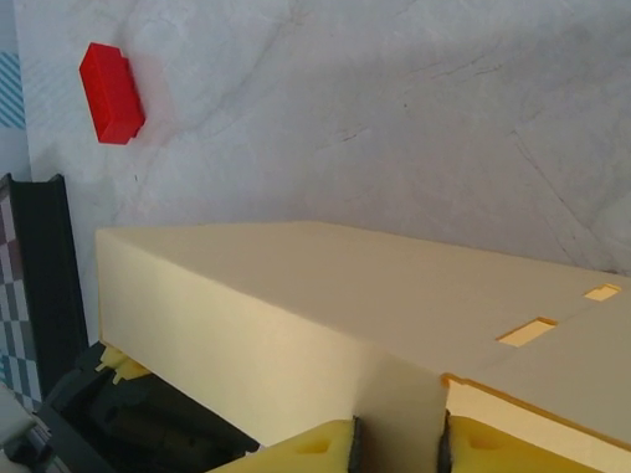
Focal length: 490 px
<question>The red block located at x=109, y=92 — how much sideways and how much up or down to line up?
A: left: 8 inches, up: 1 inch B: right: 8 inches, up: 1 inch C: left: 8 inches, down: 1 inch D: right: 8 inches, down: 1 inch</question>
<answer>A</answer>
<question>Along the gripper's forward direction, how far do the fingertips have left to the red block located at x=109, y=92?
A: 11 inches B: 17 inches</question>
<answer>A</answer>
